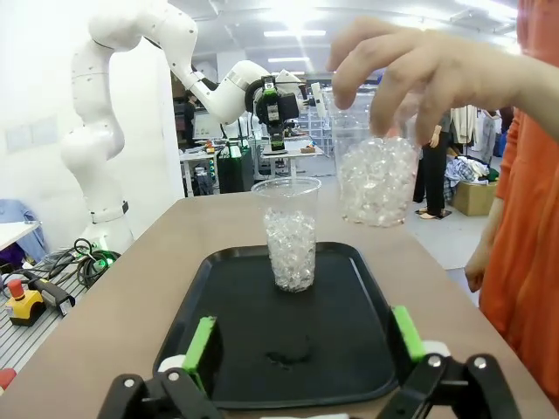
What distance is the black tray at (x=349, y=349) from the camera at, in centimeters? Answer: Maybe 30.1 cm.
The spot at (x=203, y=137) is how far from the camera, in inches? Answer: Somewhere near 136.6 in.
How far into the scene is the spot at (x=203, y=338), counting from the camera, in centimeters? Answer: 11.9 cm or so.
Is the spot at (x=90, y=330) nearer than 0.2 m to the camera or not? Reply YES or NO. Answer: NO
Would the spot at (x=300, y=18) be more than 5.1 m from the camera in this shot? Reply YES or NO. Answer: NO
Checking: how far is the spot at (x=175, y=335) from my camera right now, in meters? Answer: Roughly 0.342 m from the viewpoint.
